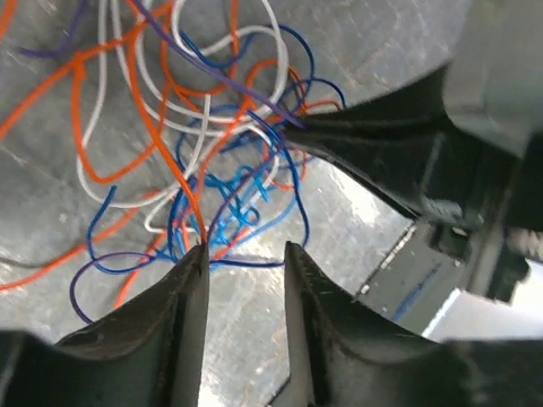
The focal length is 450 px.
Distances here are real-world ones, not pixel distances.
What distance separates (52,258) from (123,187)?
41 mm

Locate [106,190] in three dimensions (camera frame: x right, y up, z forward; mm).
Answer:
(-69, 5, 182)

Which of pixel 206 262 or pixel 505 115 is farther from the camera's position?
pixel 206 262

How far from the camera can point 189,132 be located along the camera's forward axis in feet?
0.651

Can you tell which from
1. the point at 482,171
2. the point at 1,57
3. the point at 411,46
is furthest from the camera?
the point at 411,46

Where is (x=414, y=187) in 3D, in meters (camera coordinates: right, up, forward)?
(0.044, 0.005, 0.138)

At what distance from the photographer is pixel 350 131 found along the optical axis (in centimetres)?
18.2

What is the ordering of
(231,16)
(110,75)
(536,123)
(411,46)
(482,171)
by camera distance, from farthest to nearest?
1. (411,46)
2. (231,16)
3. (110,75)
4. (482,171)
5. (536,123)

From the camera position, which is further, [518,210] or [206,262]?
[206,262]

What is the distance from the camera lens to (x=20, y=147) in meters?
0.156

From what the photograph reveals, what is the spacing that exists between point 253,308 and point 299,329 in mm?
173

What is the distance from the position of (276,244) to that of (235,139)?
72mm

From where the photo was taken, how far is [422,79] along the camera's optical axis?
152 mm

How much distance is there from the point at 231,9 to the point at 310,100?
67 millimetres

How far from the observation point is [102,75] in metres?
0.166

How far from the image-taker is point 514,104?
6.7 centimetres

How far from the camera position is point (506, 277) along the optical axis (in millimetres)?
125

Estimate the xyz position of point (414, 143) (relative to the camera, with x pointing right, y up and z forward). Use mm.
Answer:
(45, 19, 143)

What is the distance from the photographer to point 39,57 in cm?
15.1

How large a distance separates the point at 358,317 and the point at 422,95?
92 mm

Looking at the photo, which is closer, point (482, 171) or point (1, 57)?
point (482, 171)

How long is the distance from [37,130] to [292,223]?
0.145 meters

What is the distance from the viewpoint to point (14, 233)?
0.539 ft
